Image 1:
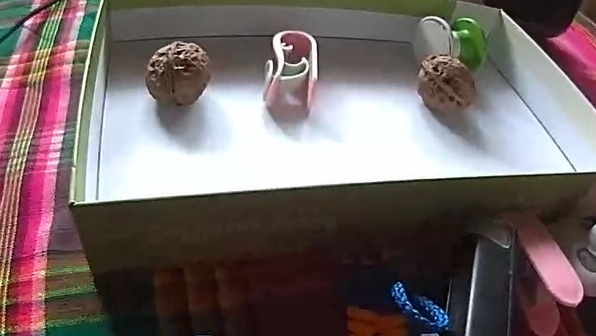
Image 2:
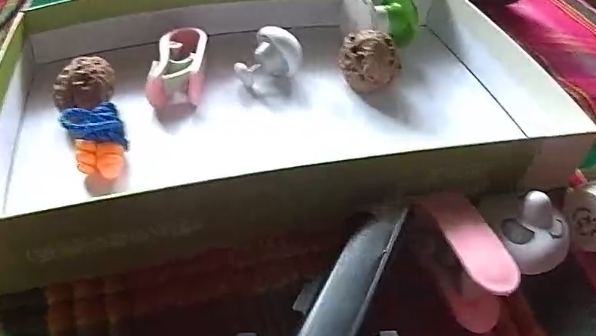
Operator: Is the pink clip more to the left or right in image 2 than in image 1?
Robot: right
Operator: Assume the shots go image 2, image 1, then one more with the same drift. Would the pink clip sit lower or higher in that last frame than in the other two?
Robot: higher
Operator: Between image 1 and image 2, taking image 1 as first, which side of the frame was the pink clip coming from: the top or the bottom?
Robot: the top
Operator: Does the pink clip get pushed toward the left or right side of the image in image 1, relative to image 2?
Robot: left
